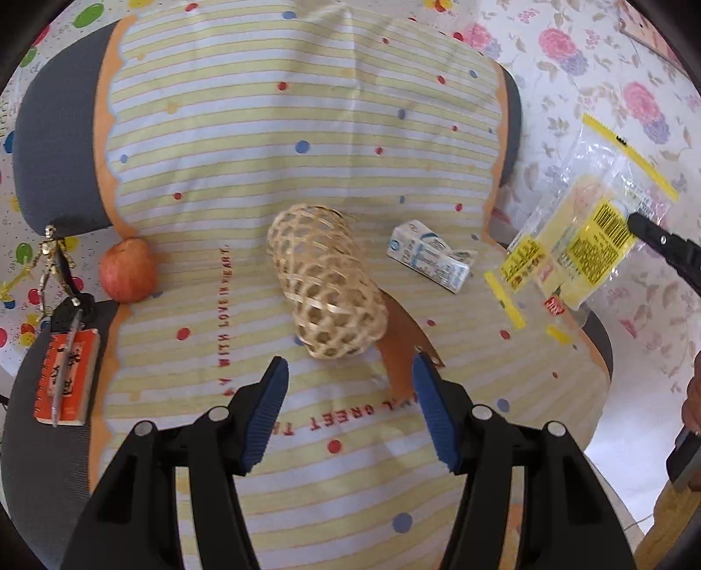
Prompt: Figure out whether the point at (262, 258) or the point at (391, 479) is nearer the camera.
Response: the point at (391, 479)

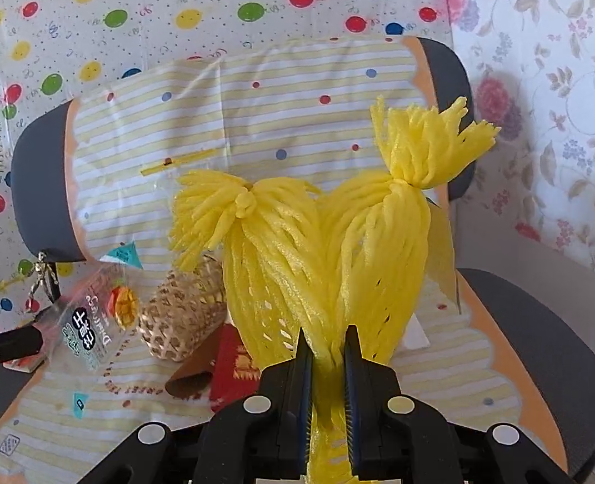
Prompt: Figure out whether the point at (581, 245) or the point at (548, 410) is nearer the camera.
Response: the point at (548, 410)

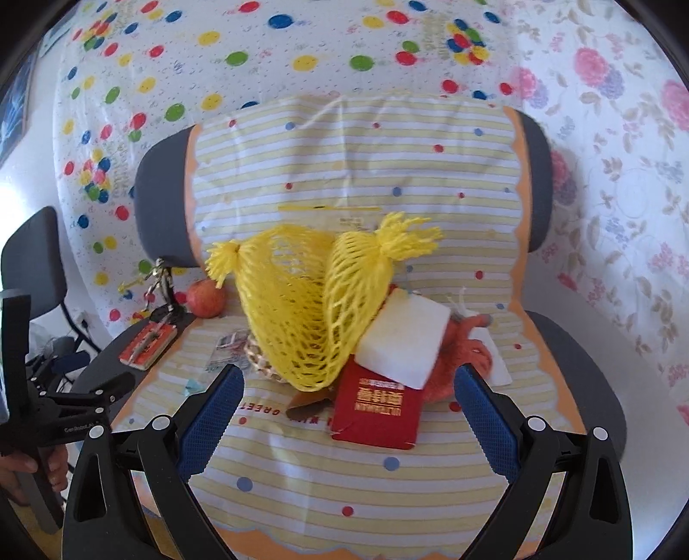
Prompt: Figure out whether the point at (421, 136) or the point at (293, 286) is nearer the camera.
Response: the point at (293, 286)

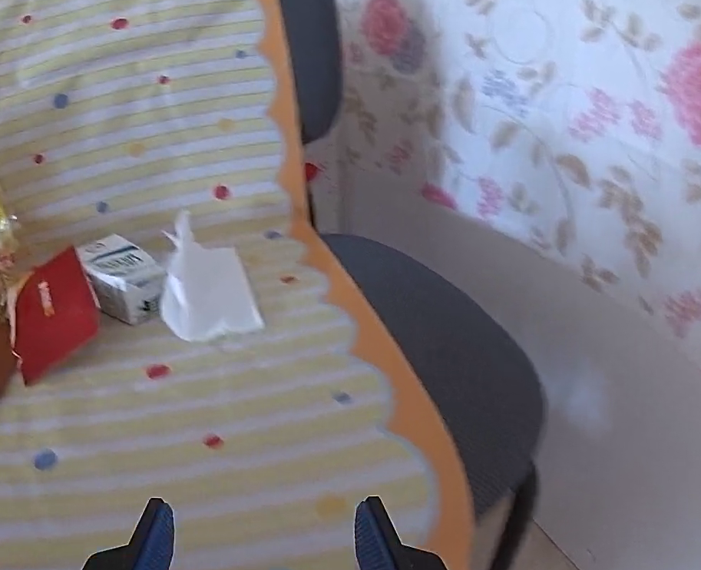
Prompt: Figure out whether the point at (487, 141) or the point at (71, 405) is nearer the camera.
Response: the point at (71, 405)

